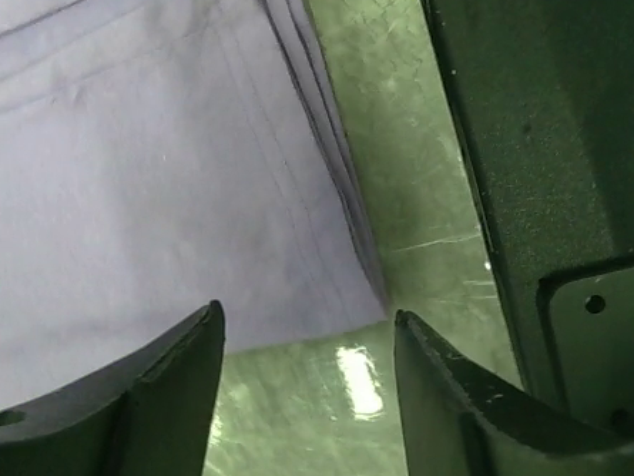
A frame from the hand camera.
What's the along-axis gap between the gripper tips and the cloth at (x=124, y=163)?
7.6 cm.
Could you work out how far sideways the hand must move to line up with the cloth at (x=124, y=163)?
7.2 cm left.
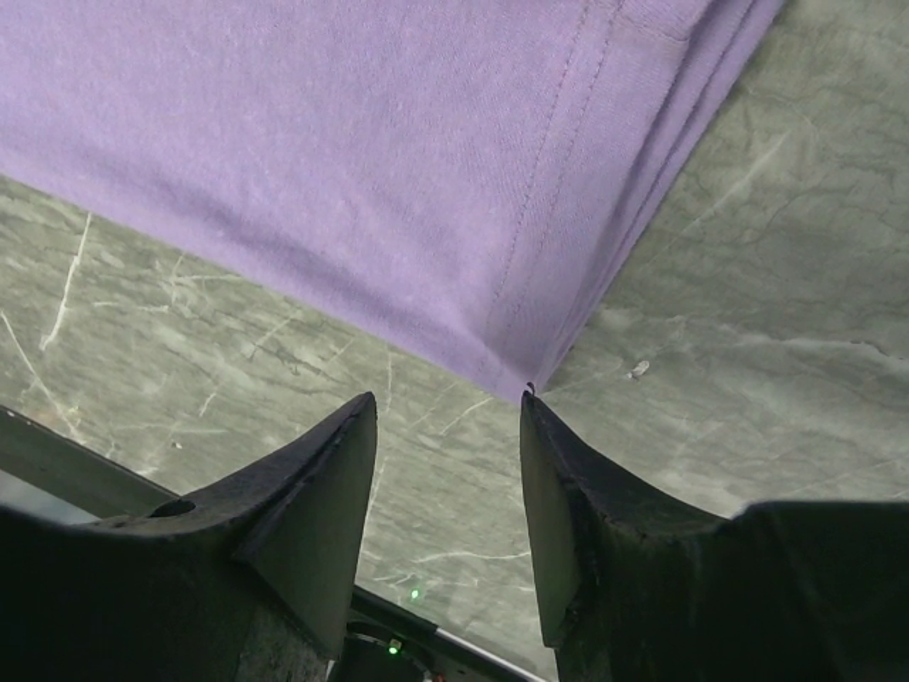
What's the along-axis gap between the gripper tips and the lavender cloth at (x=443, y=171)?
4.3 cm.
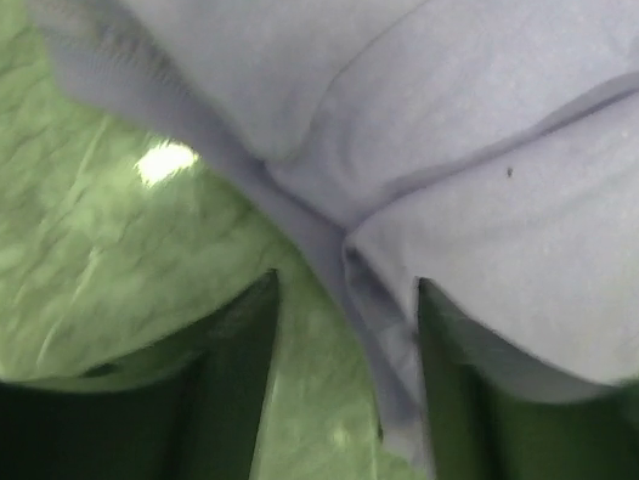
What's the along-axis gap between the gripper tips and the lavender cloth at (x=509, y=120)?
6.7 cm.
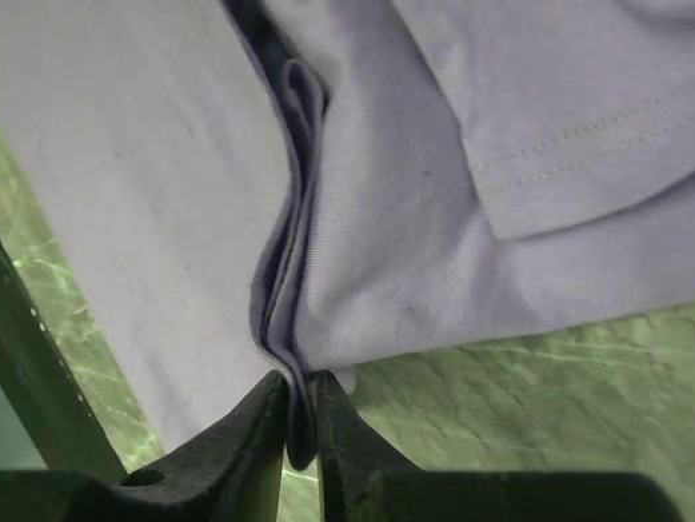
What's the along-axis gap between the gripper tips and the cloth at (x=516, y=167)?
2.7 cm.
